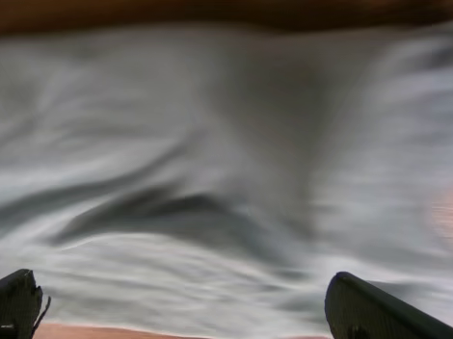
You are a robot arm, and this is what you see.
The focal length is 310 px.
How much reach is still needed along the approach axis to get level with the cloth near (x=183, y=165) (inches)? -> 2.5 in ahead.
